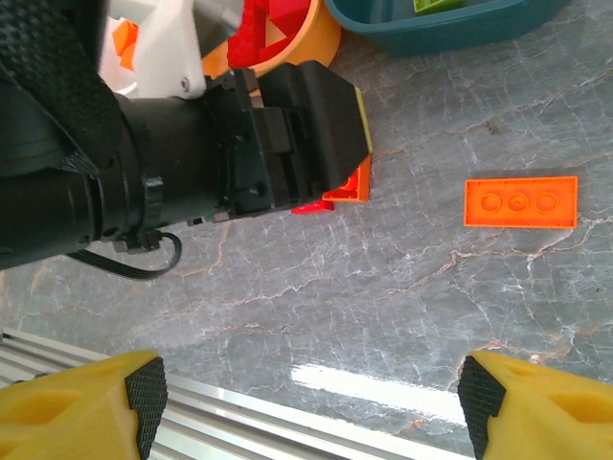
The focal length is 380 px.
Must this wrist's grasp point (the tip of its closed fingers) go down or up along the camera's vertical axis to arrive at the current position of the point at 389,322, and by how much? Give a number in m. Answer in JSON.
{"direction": "down", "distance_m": 0.039}

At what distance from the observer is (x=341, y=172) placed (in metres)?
0.17

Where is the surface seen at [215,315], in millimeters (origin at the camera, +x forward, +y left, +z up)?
(382, 96, -91)

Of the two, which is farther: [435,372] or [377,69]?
[377,69]

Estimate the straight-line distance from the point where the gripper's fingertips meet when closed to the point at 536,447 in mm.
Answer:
49

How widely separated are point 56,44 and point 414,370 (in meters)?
0.28

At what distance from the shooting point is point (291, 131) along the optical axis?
0.17 metres

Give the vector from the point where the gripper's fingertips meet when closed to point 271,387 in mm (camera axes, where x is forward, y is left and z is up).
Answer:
(250, 36, -113)

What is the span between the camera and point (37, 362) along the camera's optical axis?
558 mm

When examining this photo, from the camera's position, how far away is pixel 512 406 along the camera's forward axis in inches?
2.78

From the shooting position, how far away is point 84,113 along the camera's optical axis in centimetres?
9.6

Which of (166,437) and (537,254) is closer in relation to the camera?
(537,254)

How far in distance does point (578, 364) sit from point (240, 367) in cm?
27.4

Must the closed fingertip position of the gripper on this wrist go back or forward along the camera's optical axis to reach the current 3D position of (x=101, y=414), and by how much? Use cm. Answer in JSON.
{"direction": "back", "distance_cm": 2.7}

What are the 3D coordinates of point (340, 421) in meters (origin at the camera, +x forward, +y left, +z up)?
(0.308, -0.025, -0.161)

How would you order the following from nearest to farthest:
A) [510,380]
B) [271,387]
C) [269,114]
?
[510,380] → [269,114] → [271,387]

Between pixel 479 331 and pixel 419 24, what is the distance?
0.669 feet

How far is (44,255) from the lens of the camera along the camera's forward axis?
12.6 centimetres

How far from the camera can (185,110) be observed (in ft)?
0.51

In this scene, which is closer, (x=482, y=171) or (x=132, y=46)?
(x=482, y=171)

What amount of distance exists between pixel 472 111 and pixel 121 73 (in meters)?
0.42

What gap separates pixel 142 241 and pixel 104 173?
35 millimetres

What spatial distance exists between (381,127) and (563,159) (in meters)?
0.13

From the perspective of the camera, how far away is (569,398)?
0.227 feet

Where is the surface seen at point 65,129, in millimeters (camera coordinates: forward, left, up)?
(94, 62, 25)

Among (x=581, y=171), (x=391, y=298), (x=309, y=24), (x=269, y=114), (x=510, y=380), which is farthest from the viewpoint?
(x=391, y=298)

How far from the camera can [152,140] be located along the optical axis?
140 millimetres
